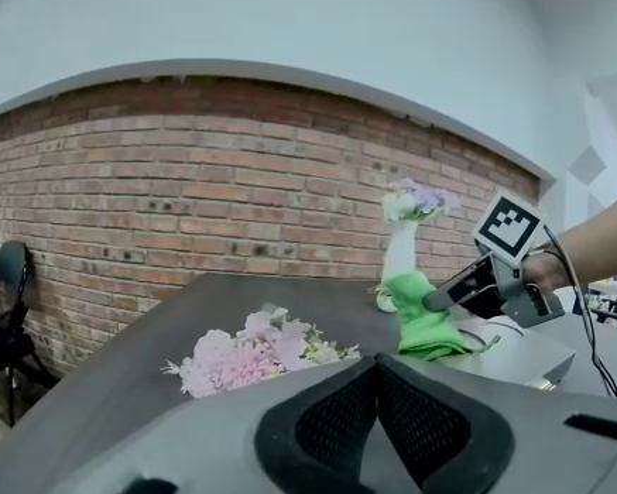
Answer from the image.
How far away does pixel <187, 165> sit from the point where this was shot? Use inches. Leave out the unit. 28
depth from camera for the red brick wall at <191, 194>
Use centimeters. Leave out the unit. 72
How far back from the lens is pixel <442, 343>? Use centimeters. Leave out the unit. 24
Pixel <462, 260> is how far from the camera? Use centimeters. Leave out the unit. 82
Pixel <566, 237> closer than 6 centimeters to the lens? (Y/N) N.
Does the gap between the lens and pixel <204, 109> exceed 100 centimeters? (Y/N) N.
